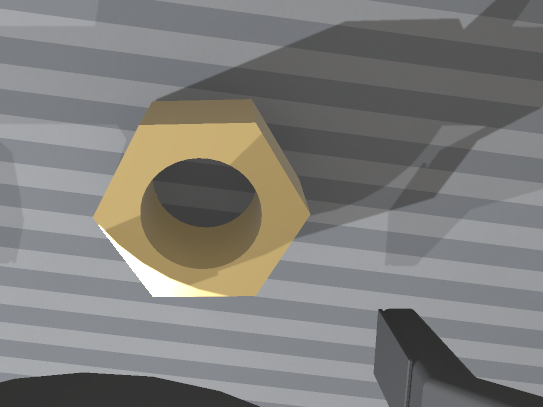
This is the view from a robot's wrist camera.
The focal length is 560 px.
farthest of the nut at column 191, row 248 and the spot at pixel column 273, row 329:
spot at pixel column 273, row 329
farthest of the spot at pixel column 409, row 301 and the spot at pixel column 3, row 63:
spot at pixel column 409, row 301
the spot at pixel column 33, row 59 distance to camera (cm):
10
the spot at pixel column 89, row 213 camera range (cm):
11
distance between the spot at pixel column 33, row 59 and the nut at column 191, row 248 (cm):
5
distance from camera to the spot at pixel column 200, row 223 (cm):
11
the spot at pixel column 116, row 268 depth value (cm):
12
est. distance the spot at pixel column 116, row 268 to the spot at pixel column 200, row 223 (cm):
2
